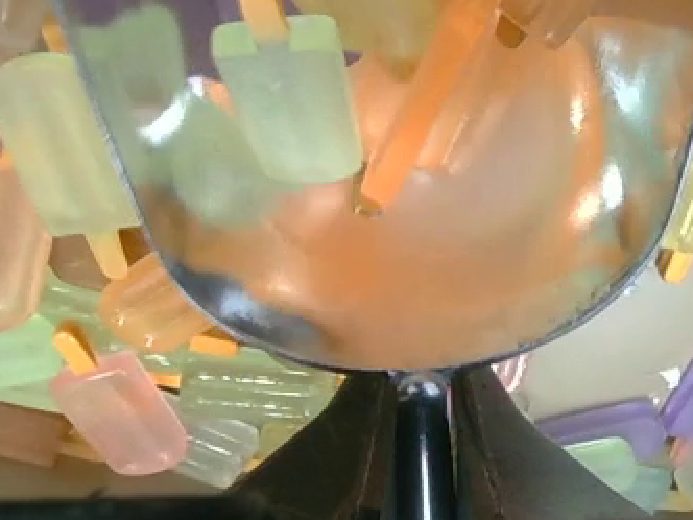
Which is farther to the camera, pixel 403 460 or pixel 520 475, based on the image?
pixel 403 460

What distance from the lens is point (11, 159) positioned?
11.1 centimetres

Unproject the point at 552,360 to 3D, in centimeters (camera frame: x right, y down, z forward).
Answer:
(3.8, 1.9, 14.9)

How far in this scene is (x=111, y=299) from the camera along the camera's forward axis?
13.0 centimetres

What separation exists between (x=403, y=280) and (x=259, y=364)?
4.6 centimetres

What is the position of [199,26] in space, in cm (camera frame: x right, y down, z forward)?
(-1.6, -2.6, 9.4)

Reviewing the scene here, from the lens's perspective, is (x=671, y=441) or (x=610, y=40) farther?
(x=671, y=441)

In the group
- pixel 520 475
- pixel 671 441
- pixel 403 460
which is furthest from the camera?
pixel 671 441

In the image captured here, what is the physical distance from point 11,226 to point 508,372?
8.5 cm

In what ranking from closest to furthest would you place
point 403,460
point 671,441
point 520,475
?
1. point 520,475
2. point 403,460
3. point 671,441

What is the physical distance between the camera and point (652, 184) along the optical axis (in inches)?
4.01

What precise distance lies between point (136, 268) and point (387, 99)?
0.162ft

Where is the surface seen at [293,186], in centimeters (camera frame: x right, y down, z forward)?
(-0.6, -0.9, 10.4)

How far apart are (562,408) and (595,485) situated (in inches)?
3.03

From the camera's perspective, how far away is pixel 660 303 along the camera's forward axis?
0.463ft

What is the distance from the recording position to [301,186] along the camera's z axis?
10.4cm

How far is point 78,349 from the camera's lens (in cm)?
13.7

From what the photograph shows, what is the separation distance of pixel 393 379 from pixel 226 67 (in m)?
0.048

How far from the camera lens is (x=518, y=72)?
0.097m

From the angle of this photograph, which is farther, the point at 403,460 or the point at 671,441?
the point at 671,441

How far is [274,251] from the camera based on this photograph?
109 millimetres

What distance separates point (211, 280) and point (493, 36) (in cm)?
4.7

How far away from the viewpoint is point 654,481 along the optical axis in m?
0.174
